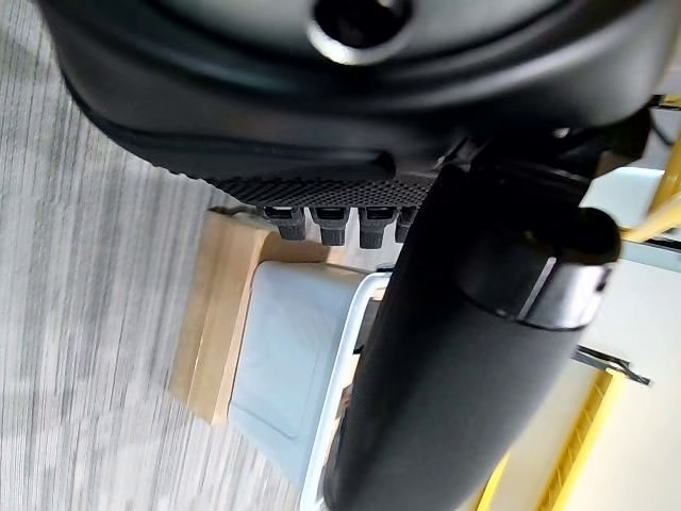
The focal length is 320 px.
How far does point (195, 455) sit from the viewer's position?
38.78 inches

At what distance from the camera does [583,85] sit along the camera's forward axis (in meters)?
0.04

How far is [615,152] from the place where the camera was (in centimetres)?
4.9

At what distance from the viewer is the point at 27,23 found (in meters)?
0.45

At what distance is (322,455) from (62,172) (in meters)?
0.69

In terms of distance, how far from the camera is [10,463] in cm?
58.6

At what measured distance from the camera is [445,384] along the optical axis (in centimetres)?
5.5

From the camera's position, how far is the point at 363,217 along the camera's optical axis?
0.14m

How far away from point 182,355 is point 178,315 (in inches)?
3.93

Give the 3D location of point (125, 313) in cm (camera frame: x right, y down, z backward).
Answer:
(-49.1, 9.5, -69.1)

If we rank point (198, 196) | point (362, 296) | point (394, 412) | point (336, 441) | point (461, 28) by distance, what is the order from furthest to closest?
point (198, 196), point (362, 296), point (336, 441), point (394, 412), point (461, 28)

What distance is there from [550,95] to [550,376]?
1.72 inches

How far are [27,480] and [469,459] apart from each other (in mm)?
952

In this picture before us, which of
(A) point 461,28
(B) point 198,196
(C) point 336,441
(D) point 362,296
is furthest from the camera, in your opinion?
(B) point 198,196

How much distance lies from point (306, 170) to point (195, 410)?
0.90 m

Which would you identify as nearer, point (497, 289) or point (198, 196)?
point (497, 289)

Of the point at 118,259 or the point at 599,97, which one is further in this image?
the point at 118,259

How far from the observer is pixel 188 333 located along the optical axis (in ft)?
2.60

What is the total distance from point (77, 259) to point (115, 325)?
6.37 inches

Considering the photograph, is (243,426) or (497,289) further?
(243,426)

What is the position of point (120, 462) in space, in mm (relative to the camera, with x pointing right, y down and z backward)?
(-571, 472, -785)

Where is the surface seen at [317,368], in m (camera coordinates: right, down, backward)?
(-0.073, 0.193, -0.624)

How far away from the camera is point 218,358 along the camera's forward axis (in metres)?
0.75
